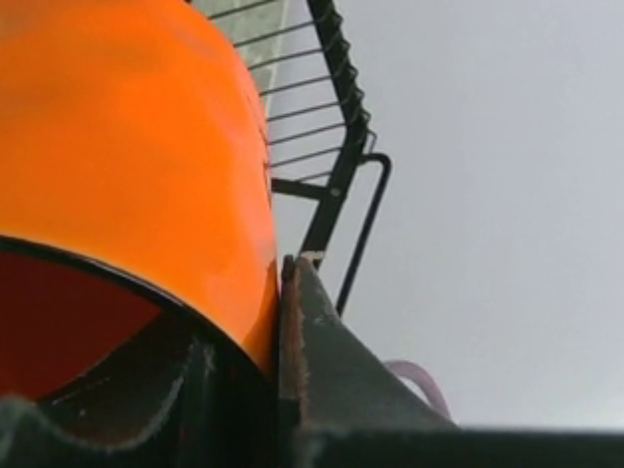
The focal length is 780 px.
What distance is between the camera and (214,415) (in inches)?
2.98

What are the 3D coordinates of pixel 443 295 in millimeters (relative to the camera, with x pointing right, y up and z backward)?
(151, -70, -912)

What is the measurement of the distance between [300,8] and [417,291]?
1.258 feet

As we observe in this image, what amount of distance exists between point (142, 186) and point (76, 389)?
32 millimetres

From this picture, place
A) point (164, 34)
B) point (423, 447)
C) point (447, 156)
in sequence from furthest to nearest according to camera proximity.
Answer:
point (447, 156)
point (164, 34)
point (423, 447)

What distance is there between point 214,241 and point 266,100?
2.884ft

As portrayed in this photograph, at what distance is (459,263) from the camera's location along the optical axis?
35.66 inches

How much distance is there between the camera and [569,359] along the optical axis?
861mm

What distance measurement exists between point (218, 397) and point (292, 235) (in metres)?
0.904

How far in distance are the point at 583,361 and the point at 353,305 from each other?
0.265m

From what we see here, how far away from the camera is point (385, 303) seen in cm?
93.7

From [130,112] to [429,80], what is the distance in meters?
0.845

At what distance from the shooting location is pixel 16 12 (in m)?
0.127

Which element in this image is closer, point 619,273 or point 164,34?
point 164,34

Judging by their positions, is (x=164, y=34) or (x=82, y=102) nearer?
(x=82, y=102)

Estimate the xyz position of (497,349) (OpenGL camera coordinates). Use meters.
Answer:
(0.207, -0.128, -0.887)

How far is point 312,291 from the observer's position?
12.1 cm

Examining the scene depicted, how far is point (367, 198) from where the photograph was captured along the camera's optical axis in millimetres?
954

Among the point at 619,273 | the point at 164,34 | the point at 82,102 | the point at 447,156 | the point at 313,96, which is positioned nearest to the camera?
the point at 82,102

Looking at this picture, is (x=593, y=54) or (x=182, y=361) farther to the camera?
(x=593, y=54)

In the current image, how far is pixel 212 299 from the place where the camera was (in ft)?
0.335

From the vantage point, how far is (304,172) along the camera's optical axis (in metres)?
0.988

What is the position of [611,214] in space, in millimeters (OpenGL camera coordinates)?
(323, 22, -848)
